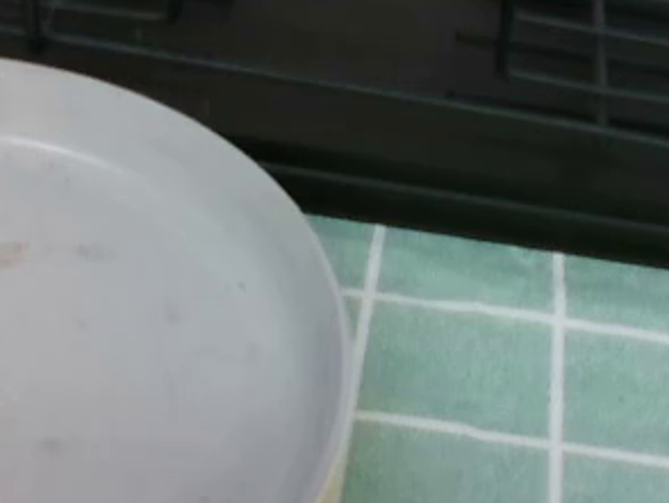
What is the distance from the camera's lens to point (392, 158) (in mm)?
347

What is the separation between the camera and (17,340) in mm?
307

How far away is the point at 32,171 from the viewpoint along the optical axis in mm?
340

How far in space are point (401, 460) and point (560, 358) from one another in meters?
0.050

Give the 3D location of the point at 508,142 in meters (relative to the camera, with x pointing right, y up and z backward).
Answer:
(0.045, 0.028, -0.353)

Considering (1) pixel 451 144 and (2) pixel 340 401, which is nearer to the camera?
(2) pixel 340 401

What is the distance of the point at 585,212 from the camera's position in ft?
1.134

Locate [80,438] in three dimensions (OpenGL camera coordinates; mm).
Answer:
(-52, -38, -288)

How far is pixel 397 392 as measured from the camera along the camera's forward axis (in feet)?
1.019

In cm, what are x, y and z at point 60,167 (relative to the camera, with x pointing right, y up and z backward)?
(-6.6, 2.1, -34.1)

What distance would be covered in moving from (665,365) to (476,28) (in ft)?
0.402

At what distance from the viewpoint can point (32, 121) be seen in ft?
1.125

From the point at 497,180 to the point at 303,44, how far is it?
72mm

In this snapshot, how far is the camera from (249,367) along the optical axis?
0.980ft

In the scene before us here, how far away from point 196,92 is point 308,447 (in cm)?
11.6

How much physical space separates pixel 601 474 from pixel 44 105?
16.0cm

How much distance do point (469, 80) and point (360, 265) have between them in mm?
69

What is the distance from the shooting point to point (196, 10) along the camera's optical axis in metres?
0.386

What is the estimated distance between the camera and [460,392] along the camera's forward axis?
312 millimetres
